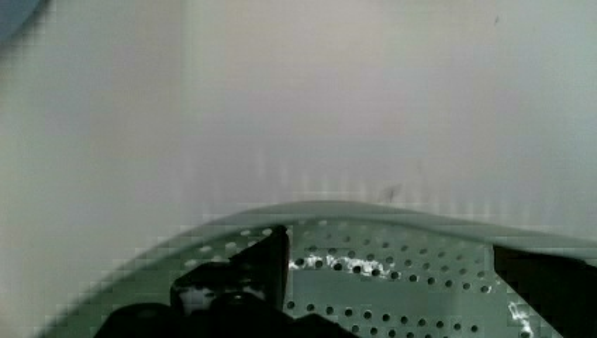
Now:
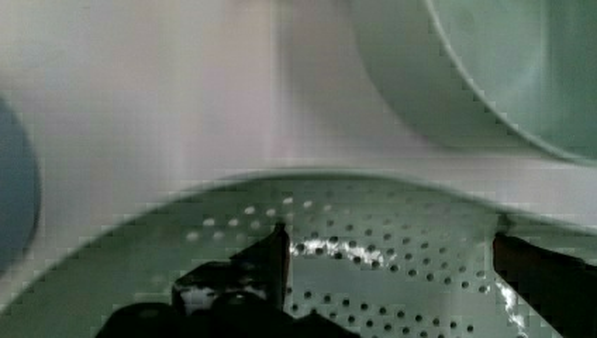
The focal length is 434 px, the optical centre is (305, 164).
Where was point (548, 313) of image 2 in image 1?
on the gripper
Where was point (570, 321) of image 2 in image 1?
on the gripper
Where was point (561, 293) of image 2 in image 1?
on the gripper
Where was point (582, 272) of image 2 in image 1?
on the gripper
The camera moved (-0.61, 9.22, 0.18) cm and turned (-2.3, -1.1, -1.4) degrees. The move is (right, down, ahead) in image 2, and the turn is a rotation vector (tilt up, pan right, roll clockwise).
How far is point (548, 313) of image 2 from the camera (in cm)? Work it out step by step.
Same point in image 1: it moves with the camera, so can't triangulate
Estimated depth ≈ 13.5 cm
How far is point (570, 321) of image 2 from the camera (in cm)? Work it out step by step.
Same point in image 1: it moves with the camera, so can't triangulate
Estimated depth ≈ 12.3 cm
